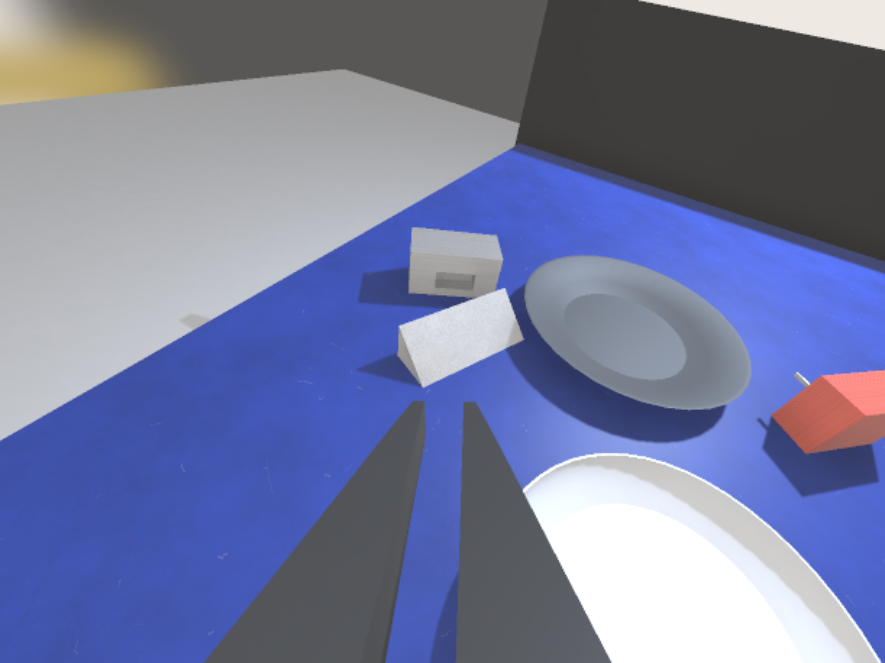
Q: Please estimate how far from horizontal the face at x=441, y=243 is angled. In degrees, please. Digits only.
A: 0
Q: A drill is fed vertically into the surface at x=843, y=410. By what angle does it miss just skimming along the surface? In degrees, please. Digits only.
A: 0
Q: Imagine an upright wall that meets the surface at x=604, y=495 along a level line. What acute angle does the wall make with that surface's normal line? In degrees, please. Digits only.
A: 27
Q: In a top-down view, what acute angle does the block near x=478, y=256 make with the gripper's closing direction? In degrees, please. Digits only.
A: 5
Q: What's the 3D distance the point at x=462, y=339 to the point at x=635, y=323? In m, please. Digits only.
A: 0.20
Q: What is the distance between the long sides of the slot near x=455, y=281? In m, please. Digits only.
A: 0.02
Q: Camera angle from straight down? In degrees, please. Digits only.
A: 47
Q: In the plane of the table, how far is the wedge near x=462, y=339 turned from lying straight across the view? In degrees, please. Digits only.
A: 35
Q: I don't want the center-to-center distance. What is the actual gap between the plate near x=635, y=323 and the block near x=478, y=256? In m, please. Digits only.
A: 0.03
